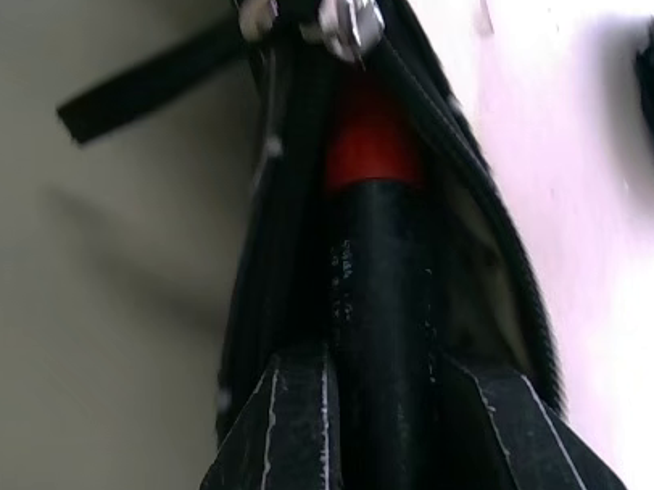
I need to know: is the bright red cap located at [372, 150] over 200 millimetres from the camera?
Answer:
no
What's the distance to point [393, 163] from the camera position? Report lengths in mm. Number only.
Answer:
103
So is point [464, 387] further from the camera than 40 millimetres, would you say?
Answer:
yes
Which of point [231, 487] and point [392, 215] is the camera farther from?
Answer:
point [392, 215]
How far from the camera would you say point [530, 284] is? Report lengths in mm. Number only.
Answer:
96
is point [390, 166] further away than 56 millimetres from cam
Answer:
yes
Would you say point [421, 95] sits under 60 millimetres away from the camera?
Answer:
no
